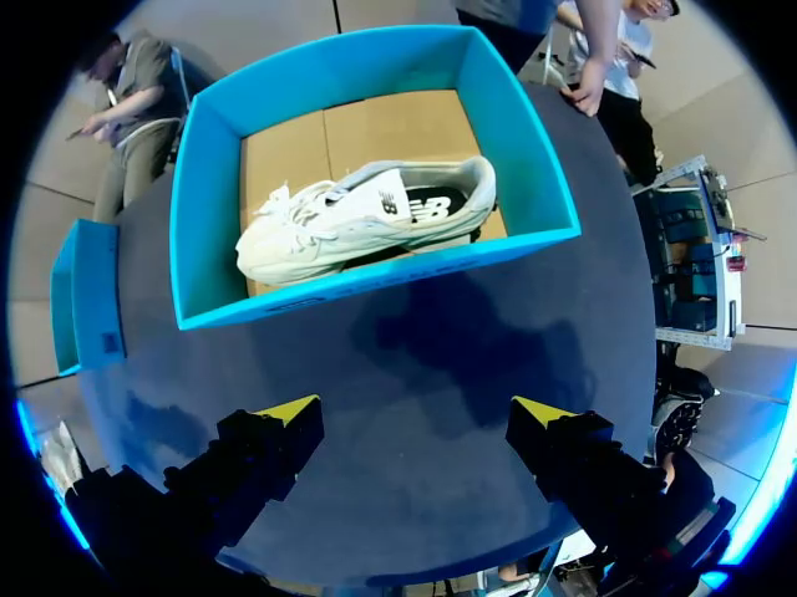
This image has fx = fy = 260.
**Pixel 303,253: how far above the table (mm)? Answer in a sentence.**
Its height is 81 millimetres.

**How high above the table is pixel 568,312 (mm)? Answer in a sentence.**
It's 0 millimetres up.

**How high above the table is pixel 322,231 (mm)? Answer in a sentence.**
It's 104 millimetres up.

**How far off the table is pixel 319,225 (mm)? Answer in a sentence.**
Its height is 100 millimetres.

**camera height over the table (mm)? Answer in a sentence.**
The camera is at 319 millimetres.

